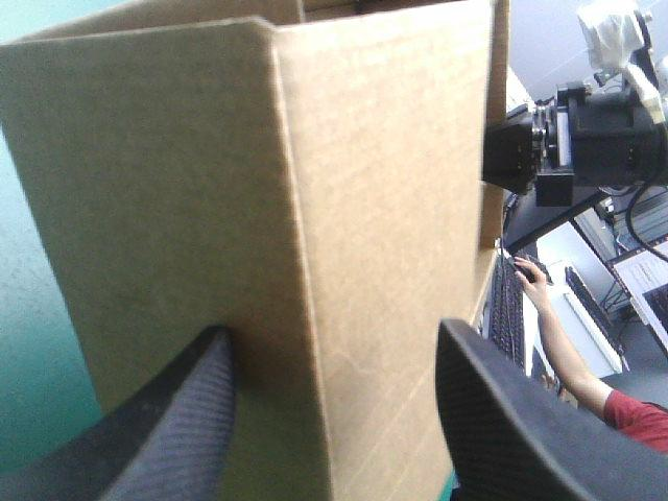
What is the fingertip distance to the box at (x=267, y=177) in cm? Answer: 5.0 centimeters
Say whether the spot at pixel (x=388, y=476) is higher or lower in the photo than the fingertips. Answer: lower
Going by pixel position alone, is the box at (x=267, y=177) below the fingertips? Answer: no
